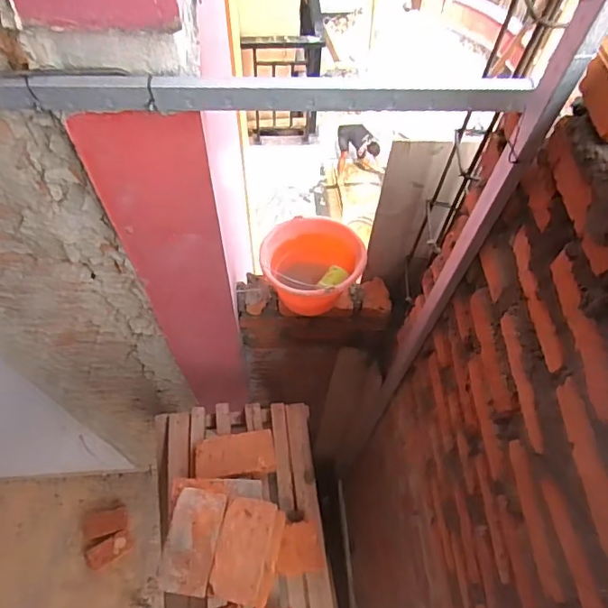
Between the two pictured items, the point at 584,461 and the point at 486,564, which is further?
the point at 486,564

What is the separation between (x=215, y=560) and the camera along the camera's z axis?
109.4cm

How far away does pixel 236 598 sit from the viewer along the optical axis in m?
1.07

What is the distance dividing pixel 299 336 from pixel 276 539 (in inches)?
25.29

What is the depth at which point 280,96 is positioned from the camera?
25.57 inches

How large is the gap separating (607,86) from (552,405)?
1.163ft

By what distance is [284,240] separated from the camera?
53.72 inches

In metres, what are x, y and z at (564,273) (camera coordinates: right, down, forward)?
(0.293, -0.034, 0.593)

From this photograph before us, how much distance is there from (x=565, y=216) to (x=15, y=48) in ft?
2.25

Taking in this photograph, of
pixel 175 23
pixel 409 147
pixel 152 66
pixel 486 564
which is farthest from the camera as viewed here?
pixel 409 147

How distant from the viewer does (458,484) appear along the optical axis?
1.01 metres

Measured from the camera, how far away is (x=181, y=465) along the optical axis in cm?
139.9

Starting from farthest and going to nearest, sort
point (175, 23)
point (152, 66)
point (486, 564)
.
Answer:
point (486, 564) > point (152, 66) > point (175, 23)

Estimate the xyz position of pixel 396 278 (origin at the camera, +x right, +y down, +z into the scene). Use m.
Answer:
(0.255, -0.071, 1.447)

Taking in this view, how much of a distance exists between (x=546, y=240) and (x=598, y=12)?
0.816 ft

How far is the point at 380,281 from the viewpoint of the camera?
4.821 ft

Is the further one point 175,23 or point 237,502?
point 237,502

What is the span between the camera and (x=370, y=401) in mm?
1808

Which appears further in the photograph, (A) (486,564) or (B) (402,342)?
(B) (402,342)

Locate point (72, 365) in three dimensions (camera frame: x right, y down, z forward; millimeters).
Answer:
(-714, 191, 1622)

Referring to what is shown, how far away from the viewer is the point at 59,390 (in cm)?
184.1

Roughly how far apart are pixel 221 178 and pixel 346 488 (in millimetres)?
1684

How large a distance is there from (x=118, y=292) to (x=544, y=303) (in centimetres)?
92.3
